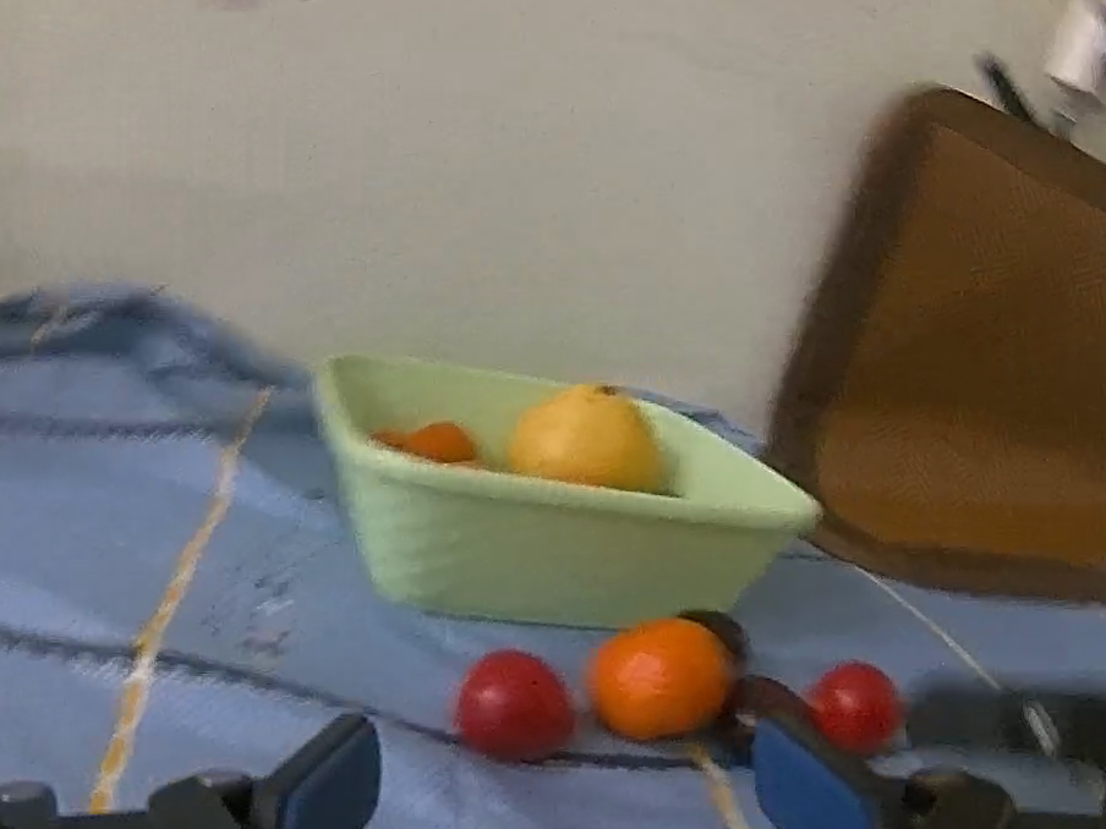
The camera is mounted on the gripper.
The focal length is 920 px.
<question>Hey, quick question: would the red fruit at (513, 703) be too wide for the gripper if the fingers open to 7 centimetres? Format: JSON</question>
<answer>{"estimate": false}</answer>
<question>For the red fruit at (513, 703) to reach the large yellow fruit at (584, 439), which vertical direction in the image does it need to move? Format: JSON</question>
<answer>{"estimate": "up"}</answer>
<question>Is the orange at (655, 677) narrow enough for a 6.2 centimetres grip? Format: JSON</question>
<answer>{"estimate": true}</answer>
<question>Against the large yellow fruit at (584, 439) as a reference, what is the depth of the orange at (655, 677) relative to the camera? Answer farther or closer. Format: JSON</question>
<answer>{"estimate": "closer"}</answer>
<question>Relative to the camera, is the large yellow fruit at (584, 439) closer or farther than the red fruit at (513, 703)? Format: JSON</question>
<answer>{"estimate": "farther"}</answer>
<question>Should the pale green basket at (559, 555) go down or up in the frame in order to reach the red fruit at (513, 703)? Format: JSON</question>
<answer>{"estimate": "down"}</answer>
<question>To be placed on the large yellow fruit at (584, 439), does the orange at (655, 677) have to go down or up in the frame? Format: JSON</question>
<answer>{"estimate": "up"}</answer>
